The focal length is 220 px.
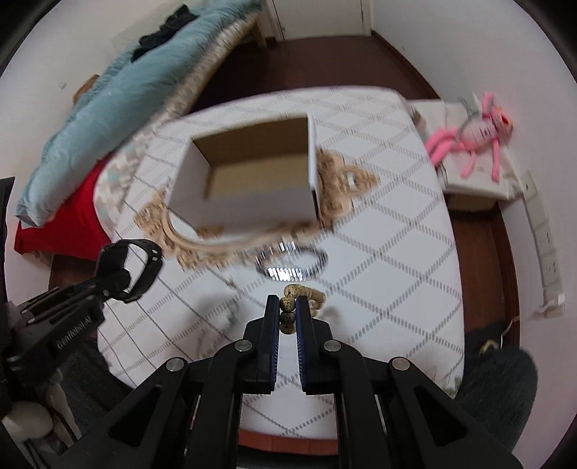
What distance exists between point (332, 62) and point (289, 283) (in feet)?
5.308

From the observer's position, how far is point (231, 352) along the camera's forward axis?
0.069m

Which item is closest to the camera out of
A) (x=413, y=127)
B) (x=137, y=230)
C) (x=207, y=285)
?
(x=207, y=285)

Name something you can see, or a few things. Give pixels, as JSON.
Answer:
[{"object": "silver chain", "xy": [289, 266]}, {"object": "bead bracelet", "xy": [294, 293]}]

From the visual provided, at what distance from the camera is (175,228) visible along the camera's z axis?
310 mm

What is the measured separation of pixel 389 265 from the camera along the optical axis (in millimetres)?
231

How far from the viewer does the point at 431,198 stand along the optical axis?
245mm

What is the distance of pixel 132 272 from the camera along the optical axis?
30.2 cm

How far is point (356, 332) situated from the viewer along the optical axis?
0.214 metres

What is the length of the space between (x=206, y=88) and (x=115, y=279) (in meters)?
1.723

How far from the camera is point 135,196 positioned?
365 millimetres

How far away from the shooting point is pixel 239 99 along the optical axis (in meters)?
1.134

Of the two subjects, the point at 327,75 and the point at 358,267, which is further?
the point at 327,75

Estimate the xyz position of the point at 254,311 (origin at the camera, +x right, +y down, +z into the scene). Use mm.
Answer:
(-37, 75, 244)

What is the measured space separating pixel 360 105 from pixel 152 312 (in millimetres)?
481

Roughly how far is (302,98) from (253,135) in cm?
17.3

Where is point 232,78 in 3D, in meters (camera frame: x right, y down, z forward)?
(-0.399, -1.225, 1.269)

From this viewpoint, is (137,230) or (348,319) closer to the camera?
(348,319)
